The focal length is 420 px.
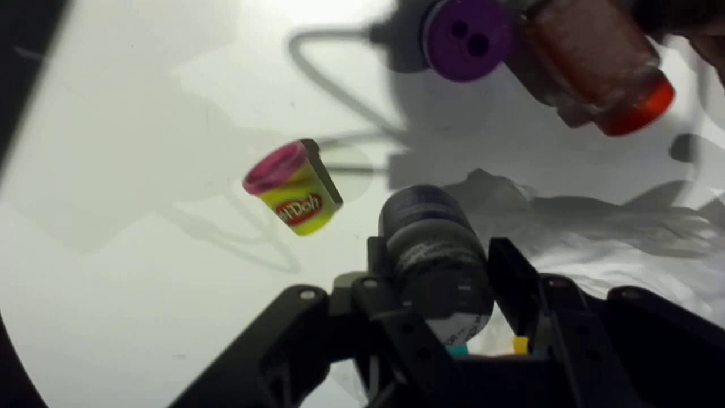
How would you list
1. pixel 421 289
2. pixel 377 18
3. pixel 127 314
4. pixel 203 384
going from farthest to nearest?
pixel 127 314 > pixel 377 18 > pixel 421 289 > pixel 203 384

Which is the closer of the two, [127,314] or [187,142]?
[187,142]

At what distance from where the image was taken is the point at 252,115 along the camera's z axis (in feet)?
0.98

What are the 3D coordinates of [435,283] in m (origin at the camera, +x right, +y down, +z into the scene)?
(0.026, 0.028, 0.152)

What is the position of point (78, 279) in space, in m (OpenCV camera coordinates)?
(-0.261, 0.066, 0.379)

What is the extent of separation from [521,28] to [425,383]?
0.22m

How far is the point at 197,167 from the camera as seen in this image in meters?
0.32

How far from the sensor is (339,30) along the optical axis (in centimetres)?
27.1

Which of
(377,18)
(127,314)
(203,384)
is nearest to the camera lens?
(203,384)

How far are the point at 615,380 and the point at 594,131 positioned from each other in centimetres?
25.6

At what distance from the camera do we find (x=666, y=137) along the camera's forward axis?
0.29 m

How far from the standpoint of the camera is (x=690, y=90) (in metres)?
0.28

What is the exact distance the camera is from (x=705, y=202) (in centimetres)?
31.4

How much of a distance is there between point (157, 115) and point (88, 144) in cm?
6.4

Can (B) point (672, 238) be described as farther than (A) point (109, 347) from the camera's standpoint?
No

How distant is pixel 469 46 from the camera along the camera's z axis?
0.22 m

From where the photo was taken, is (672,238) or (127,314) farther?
(127,314)

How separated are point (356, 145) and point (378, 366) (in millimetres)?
220

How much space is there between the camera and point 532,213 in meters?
0.28

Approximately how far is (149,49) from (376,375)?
0.28 m

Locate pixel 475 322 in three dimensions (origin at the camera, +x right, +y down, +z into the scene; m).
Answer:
(0.042, 0.043, 0.156)

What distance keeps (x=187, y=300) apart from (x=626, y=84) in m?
0.38

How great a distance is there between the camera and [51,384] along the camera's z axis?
0.45m
